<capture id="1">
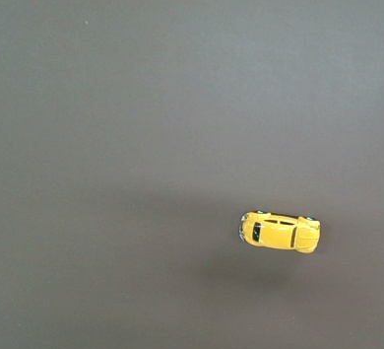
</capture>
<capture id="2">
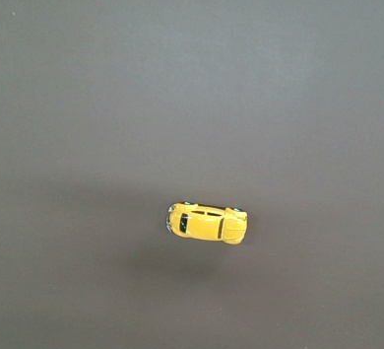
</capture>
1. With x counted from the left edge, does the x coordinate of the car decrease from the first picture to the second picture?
yes
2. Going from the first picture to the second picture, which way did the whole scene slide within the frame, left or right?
left
